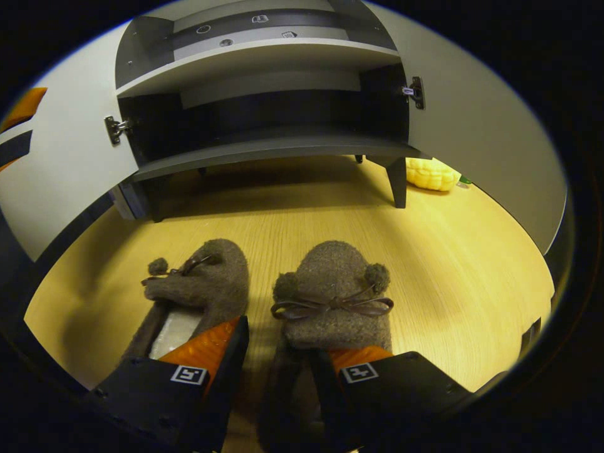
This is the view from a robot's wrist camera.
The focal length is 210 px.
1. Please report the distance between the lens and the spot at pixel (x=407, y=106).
23.2 centimeters
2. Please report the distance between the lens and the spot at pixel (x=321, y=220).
32.7 centimeters
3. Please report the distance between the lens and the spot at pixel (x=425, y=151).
23.3 centimeters
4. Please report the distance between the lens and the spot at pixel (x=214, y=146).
31.4 centimeters
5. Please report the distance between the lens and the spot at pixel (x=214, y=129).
45.3 centimeters
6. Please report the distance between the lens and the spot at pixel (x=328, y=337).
10.0 centimeters
